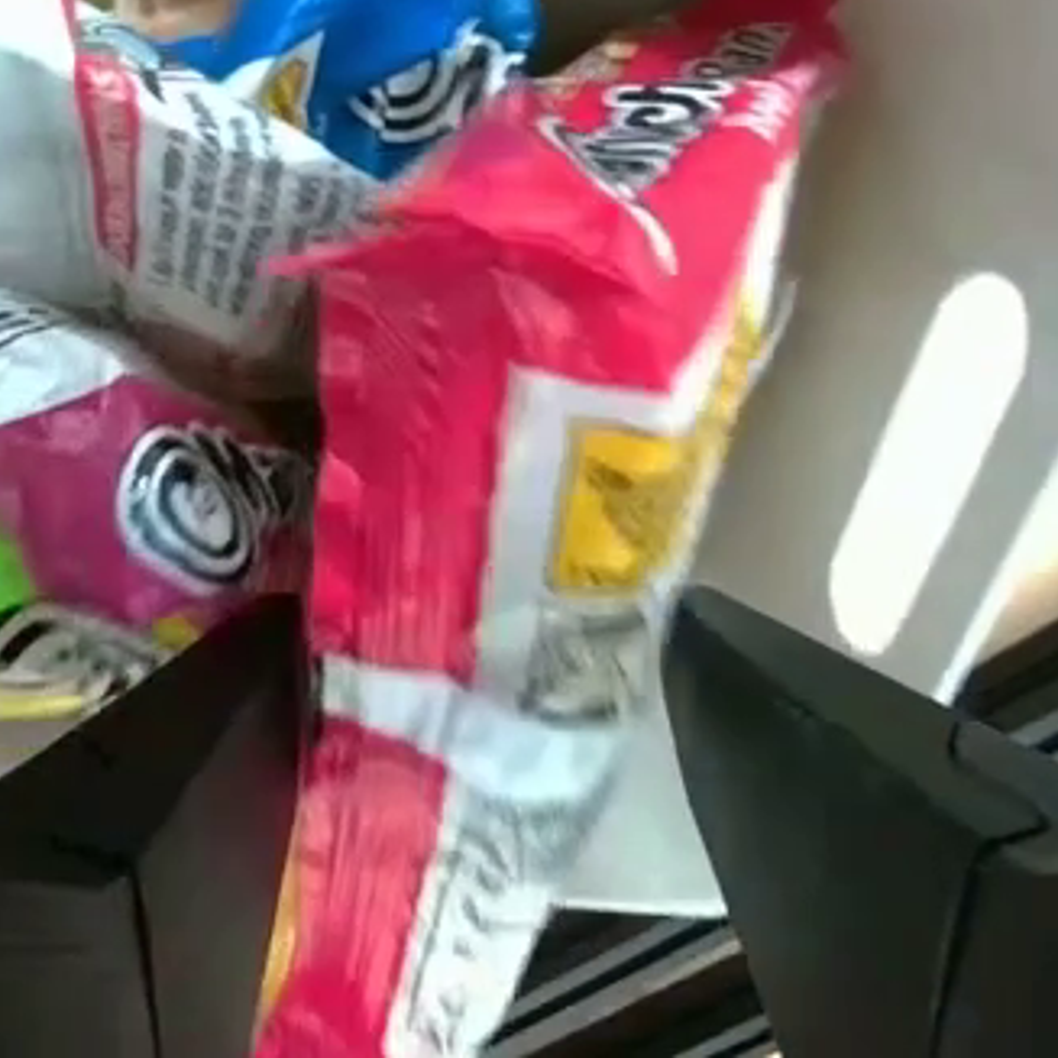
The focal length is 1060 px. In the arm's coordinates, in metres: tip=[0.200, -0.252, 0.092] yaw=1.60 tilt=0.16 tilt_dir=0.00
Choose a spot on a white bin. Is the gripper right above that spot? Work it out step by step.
White bin: at (1017, 163)
Going straight down, the gripper lands at: (509, 647)
Offset right in the picture ≈ 0.056 m
Offset up in the picture ≈ 0.042 m
Picture right, in the arm's axes = (cos(yaw), sin(yaw)) = (cos(1.60), sin(1.60)) = (-0.029, 1.000)
Picture up, in the arm's axes = (-sin(yaw), cos(yaw)) = (-1.000, -0.029)
Move = offset right × picture right + offset up × picture up = 0.056 × (-0.029, 1.000) + 0.042 × (-1.000, -0.029) = (-0.044, 0.055) m
Target = tip + move = (0.200, -0.252) + (-0.044, 0.055) = (0.156, -0.197) m
Distance to move = √((-0.044)² + 0.055²) = 0.070 m
Lined up (within 0.02 m)? 0.070 ≥ 0.02, so no
